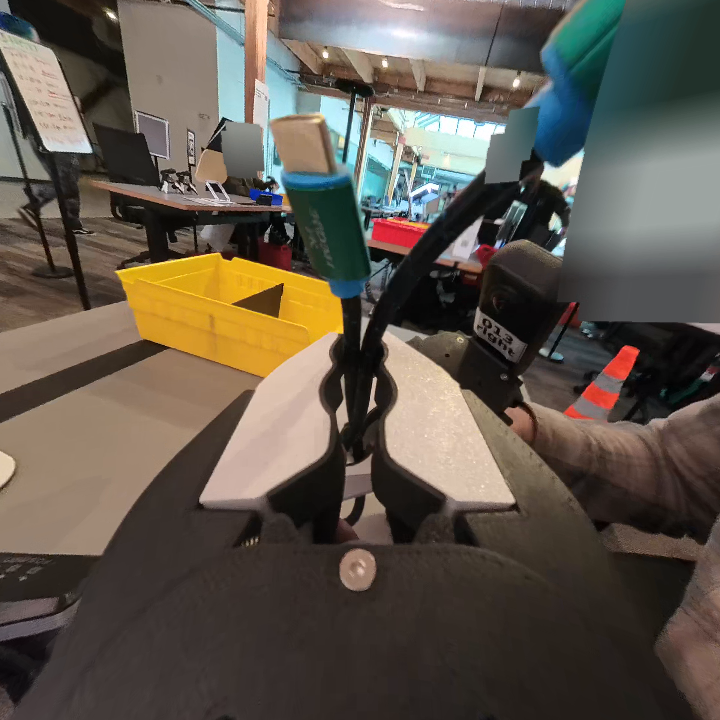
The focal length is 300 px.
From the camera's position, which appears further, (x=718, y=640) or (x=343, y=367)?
(x=718, y=640)

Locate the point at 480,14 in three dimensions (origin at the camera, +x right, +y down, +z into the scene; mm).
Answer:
(1207, -3456, 3024)

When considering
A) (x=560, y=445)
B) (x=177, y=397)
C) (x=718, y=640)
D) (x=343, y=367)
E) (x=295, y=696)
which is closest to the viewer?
(x=295, y=696)

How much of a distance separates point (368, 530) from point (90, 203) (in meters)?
6.74

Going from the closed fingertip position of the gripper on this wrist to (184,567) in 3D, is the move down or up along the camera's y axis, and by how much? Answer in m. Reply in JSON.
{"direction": "down", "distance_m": 0.047}

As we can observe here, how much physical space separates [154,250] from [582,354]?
3.96 metres

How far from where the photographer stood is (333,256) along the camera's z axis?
82 millimetres

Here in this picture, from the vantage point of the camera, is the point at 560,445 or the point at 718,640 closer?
the point at 718,640

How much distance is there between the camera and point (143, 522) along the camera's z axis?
59mm

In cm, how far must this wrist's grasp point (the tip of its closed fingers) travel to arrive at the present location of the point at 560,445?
23.6

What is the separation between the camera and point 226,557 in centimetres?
5.1

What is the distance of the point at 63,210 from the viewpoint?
1.27 meters

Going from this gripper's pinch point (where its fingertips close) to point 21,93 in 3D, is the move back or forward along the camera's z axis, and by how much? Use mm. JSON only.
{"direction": "forward", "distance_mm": 871}

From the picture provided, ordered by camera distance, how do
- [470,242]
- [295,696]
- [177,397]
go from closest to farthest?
[295,696] → [177,397] → [470,242]

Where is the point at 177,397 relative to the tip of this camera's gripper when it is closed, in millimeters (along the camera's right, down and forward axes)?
(-224, 57, 227)

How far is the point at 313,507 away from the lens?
0.07 metres

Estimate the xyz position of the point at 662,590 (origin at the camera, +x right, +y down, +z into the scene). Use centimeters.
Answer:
(24.3, 18.6, 24.3)

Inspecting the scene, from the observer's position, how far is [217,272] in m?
0.59

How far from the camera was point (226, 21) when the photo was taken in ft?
16.33

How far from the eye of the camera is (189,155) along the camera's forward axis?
3.04 metres

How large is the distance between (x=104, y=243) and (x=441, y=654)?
4481mm

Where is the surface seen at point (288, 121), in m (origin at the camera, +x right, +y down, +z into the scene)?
(-0.015, -0.050, 0.064)

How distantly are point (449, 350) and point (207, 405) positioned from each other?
0.30 meters

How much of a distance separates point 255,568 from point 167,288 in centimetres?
43.7

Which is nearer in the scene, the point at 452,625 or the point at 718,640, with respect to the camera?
the point at 452,625

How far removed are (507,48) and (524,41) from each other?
15.2cm

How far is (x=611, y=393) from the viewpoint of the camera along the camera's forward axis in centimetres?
112.2
